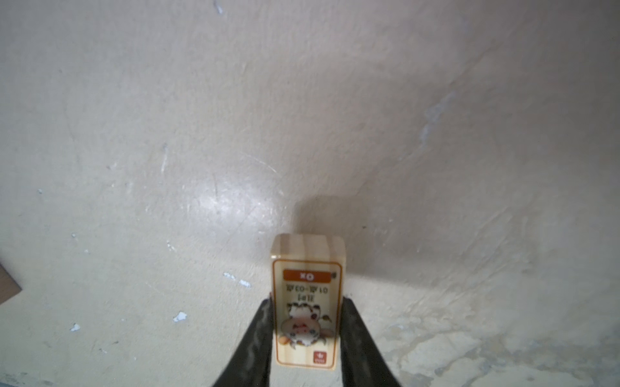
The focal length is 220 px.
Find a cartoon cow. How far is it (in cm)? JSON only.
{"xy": [302, 329], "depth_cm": 7.5}
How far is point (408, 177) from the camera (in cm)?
9.4
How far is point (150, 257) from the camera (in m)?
0.122
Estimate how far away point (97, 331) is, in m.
0.147
